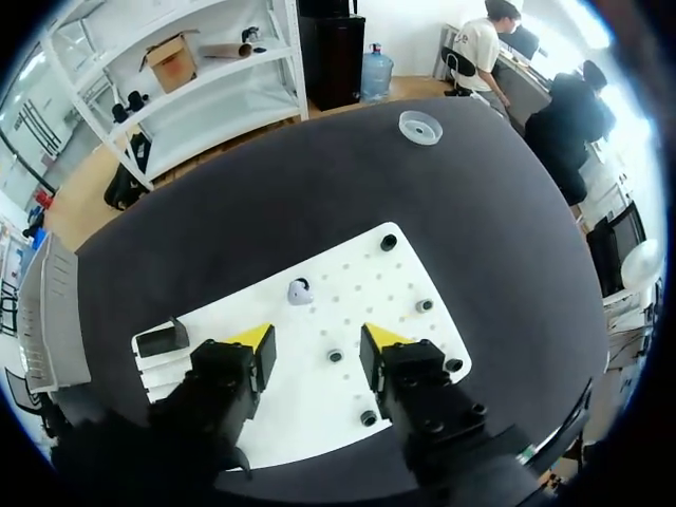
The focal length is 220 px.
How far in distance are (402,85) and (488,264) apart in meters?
2.020

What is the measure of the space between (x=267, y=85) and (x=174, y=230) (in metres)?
1.648

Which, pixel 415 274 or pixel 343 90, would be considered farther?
pixel 343 90

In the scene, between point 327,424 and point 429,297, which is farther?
point 429,297

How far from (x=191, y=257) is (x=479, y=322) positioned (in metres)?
0.288

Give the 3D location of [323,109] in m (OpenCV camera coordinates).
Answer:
(-0.007, -0.967, 1.363)

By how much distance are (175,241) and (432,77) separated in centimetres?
256.4

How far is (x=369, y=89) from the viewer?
129.3cm

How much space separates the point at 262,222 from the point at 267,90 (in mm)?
1574

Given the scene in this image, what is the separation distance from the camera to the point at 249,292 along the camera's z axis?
6.92 inches

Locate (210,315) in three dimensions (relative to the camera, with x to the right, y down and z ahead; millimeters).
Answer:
(-98, 59, 168)

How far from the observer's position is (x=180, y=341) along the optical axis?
0.139m

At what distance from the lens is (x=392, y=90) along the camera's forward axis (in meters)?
1.451

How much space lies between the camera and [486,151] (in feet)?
0.810

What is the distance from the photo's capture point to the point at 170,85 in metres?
0.656

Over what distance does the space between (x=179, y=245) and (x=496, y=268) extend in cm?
33.8

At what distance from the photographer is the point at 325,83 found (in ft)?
3.854

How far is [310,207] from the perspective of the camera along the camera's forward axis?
0.698ft

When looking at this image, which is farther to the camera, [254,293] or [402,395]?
[254,293]

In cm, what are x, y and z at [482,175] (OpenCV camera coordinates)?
(20.6, -9.2, 22.8)

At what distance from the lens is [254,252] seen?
0.197 m

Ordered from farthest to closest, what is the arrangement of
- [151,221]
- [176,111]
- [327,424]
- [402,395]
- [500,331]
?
1. [176,111]
2. [151,221]
3. [500,331]
4. [327,424]
5. [402,395]

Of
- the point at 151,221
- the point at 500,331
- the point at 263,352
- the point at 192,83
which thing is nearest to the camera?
the point at 263,352
